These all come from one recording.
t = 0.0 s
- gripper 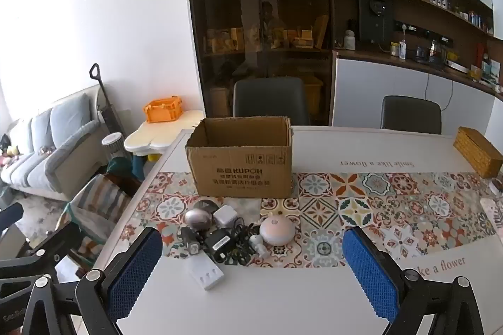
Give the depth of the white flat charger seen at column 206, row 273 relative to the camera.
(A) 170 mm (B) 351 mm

(B) 351 mm

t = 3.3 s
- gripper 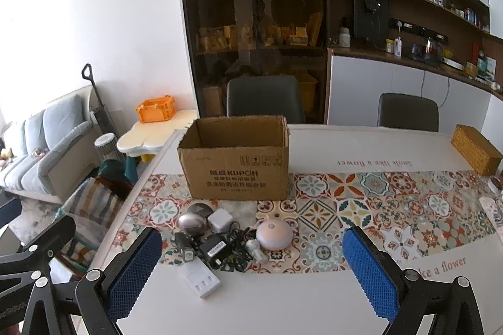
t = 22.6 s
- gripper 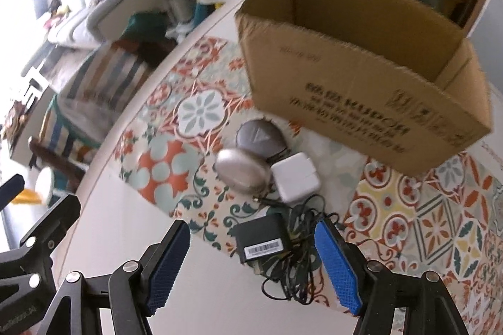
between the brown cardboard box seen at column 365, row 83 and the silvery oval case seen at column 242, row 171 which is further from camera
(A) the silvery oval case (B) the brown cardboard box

(A) the silvery oval case

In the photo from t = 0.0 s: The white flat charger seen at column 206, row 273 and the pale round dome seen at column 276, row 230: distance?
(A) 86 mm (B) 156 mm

(B) 156 mm

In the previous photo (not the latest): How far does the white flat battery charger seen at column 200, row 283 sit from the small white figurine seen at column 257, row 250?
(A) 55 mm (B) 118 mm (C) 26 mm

(B) 118 mm

